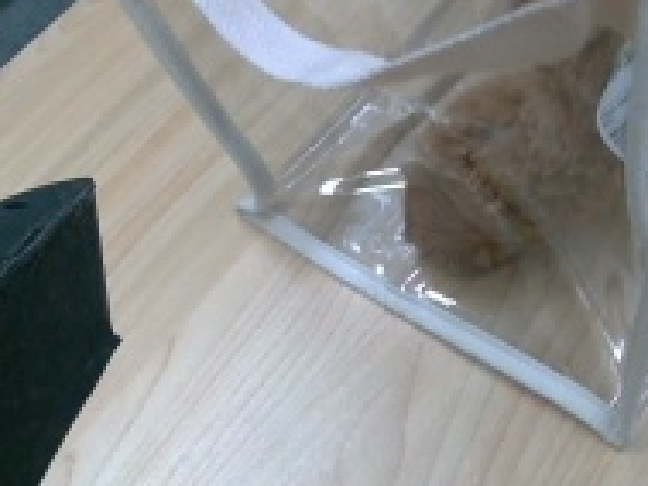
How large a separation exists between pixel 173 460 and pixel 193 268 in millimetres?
91

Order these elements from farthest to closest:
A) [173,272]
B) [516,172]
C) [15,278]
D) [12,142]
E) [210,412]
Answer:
[12,142] → [173,272] → [210,412] → [516,172] → [15,278]

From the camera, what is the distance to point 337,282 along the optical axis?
13.01 inches

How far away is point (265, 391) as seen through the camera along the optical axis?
31.0cm

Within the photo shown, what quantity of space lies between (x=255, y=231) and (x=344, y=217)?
0.044 metres

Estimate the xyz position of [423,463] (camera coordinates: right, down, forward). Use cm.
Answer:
(3.8, 8.3, 27.9)

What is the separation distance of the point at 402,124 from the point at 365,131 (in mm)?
19

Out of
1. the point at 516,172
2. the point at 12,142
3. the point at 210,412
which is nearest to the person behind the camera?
the point at 516,172

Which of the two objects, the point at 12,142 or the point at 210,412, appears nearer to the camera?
the point at 210,412

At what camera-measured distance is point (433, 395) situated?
11.49 inches

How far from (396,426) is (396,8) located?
24.0 cm

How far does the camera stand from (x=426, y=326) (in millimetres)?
306

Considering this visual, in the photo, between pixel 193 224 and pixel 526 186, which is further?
pixel 193 224

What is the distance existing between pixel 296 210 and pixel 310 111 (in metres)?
0.063

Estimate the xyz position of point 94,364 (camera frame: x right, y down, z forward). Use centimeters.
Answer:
(-3.0, 1.6, 9.9)

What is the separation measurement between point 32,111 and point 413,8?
0.758 feet

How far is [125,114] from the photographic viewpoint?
42.4 centimetres

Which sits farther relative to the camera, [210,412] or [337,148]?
[337,148]

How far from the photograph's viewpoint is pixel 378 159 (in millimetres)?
362

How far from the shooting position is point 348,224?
34.5 centimetres

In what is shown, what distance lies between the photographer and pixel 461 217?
0.933 ft

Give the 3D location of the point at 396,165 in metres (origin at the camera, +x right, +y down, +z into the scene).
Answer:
(0.035, -0.037, 0.356)

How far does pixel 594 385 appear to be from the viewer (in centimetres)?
27.8
